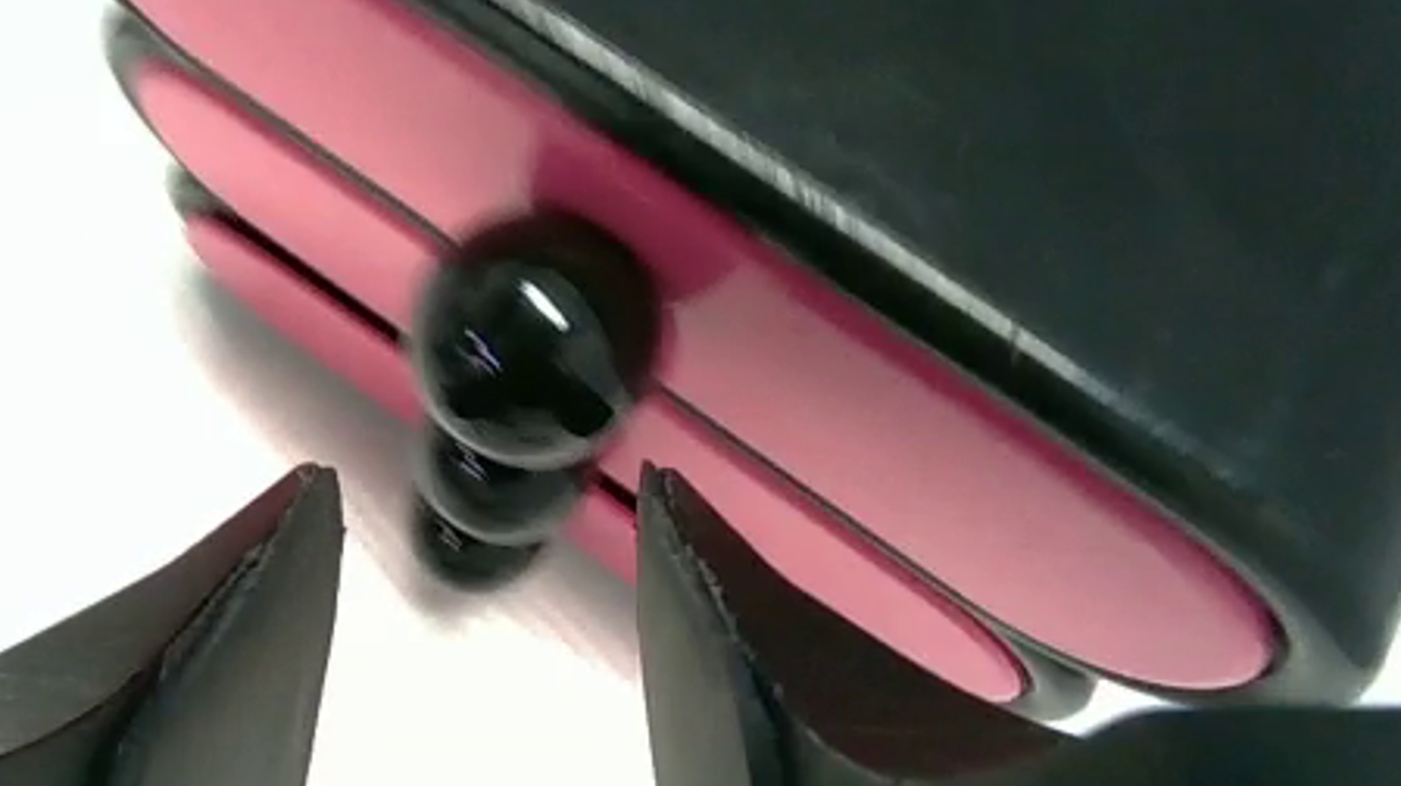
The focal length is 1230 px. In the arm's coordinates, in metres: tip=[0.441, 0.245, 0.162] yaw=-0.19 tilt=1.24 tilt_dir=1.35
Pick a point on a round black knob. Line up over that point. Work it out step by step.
Round black knob: pixel (541, 319)
Where the gripper would land: (452, 643)
Gap right in the image: about 0.005 m
Gap up in the image: about 0.016 m
Image right, in the arm's axes = (cos(yaw), sin(yaw)) = (cos(-0.19), sin(-0.19)) = (0.982, -0.189)
Image up, in the arm's axes = (-sin(yaw), cos(yaw)) = (0.189, 0.982)
Move = gap right * image right + gap up * image up = 0.005 * (0.982, -0.189) + 0.016 * (0.189, 0.982) = (0.008, 0.015) m
New position = tip + move = (0.441, 0.245) + (0.008, 0.015) = (0.449, 0.260) m
Length of the move = sqrt(0.008^2 + 0.015^2) = 0.017 m
Lined up already (within 0.02 m)? 0.017 < 0.02, so yes
